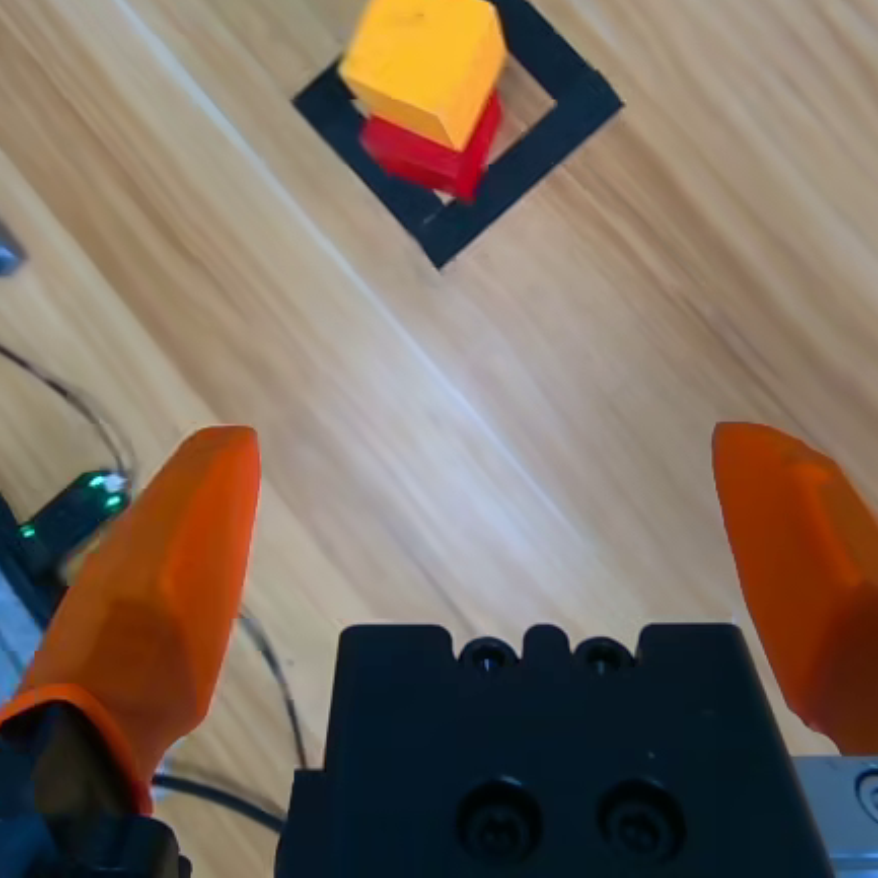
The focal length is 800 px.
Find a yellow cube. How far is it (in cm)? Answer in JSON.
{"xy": [422, 61], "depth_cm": 25.9}
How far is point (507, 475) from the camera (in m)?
0.337
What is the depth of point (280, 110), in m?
0.351
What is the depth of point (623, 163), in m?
0.326
